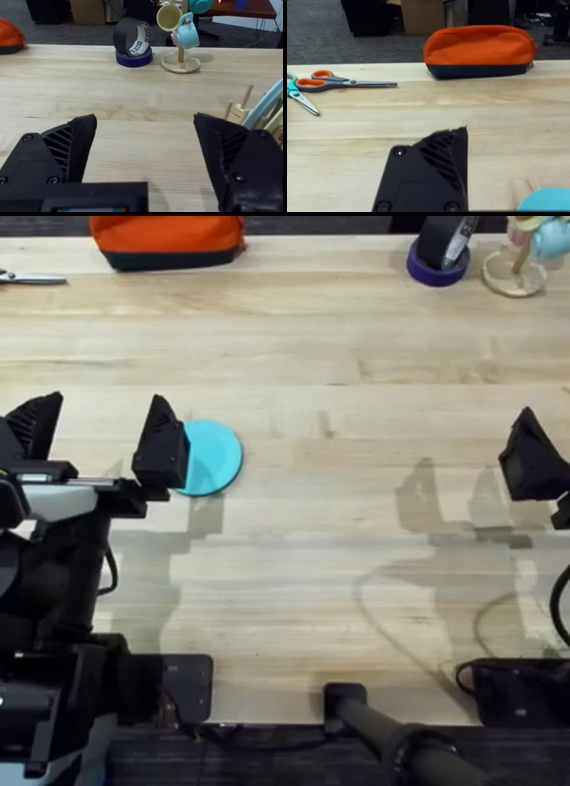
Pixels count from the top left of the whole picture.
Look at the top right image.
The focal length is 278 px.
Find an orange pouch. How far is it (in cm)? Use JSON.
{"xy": [480, 49], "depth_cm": 57.9}
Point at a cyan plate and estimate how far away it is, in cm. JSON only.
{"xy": [566, 200], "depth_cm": 33.7}
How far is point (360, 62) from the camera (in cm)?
261.9
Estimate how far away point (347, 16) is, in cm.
302.7
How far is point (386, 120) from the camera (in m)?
0.482
